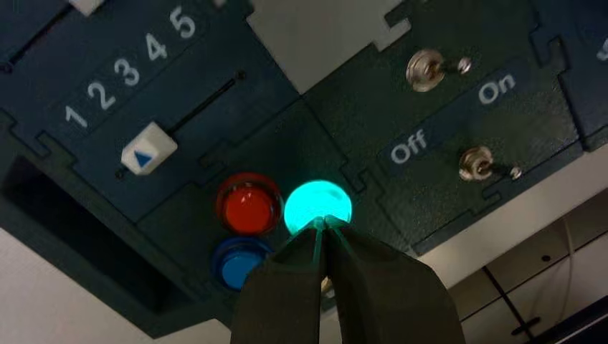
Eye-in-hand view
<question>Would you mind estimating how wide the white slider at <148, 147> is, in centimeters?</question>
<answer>The white slider at <148, 147>: about 1.4cm.</answer>
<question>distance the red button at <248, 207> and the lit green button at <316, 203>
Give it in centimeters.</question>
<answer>About 3.2cm.</answer>
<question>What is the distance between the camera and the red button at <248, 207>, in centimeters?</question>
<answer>Maybe 14.3cm.</answer>
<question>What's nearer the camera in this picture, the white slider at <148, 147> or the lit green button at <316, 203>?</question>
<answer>The white slider, it seems.</answer>
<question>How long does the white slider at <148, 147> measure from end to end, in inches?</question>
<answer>Maybe 0.8in.</answer>
